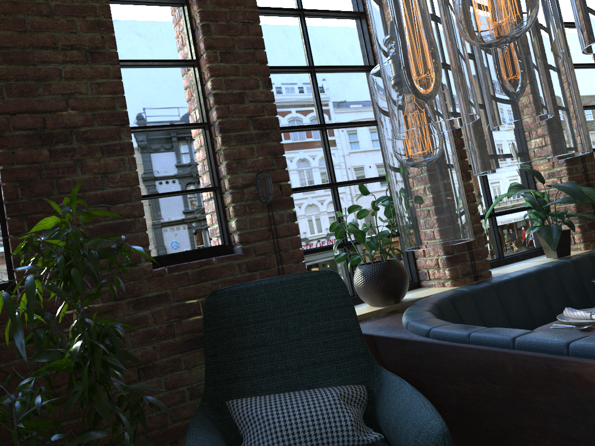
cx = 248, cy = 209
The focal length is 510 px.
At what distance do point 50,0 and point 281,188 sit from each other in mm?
1273

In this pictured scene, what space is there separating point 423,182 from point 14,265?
1726mm

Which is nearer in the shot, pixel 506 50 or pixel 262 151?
pixel 506 50

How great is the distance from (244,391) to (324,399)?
319mm

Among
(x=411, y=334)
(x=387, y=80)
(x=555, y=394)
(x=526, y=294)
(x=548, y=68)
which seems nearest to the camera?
(x=548, y=68)

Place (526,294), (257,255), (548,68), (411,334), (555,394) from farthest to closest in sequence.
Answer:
(526,294)
(257,255)
(411,334)
(555,394)
(548,68)

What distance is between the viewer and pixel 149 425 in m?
2.02

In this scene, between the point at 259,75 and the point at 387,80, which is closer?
the point at 387,80

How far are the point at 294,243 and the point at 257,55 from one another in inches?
36.4

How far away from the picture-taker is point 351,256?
9.50 ft

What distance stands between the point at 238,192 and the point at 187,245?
1.10ft

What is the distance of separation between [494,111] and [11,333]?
1898 millimetres

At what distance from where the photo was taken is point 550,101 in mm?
342

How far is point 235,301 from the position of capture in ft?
6.79

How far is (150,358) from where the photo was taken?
2059mm

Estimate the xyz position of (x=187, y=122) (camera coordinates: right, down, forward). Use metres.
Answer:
(-0.29, -0.41, 2.43)

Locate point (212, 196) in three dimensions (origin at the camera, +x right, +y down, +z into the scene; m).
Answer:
(-0.17, -0.06, 2.43)

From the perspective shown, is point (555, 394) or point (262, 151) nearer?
point (555, 394)

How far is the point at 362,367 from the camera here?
6.59 ft

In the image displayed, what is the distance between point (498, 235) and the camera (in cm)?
339

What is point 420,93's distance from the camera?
18.6 inches

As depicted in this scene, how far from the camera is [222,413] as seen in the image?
77.4 inches

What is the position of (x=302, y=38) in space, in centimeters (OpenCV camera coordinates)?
(31, -99, 296)
